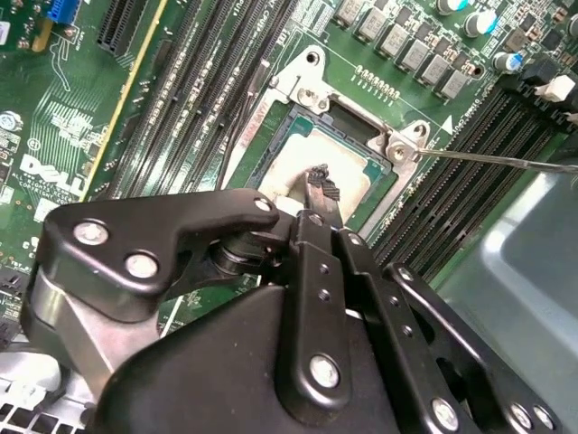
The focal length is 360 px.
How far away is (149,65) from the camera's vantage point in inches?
4.71

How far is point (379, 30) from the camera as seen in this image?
0.439 ft

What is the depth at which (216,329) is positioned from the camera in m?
0.069

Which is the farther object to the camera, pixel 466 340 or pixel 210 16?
pixel 210 16

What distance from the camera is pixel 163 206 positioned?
91 millimetres

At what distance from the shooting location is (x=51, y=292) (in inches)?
2.66

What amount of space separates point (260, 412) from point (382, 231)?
12.8 centimetres

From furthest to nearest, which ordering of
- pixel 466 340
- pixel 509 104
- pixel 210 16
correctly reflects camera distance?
pixel 509 104, pixel 210 16, pixel 466 340

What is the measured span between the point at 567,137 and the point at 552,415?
0.128 metres

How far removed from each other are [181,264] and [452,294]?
144 mm

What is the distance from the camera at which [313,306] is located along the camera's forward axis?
0.259 ft

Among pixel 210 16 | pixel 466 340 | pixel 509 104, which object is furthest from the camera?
pixel 509 104

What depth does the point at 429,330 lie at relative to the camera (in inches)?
4.32

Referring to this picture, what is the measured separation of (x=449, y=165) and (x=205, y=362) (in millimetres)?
139

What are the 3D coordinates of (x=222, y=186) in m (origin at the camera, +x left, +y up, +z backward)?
(0.029, 0.012, -0.159)

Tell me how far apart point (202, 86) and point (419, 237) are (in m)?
0.122

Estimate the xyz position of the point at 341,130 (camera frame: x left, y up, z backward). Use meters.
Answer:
(-0.023, 0.035, -0.152)

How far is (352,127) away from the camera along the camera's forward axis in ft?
0.496

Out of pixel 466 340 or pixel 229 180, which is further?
pixel 229 180

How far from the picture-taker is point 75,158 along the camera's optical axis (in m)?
0.151

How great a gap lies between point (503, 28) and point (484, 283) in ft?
0.364

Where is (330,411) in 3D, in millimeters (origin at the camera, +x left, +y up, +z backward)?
(-7, -33, -59)
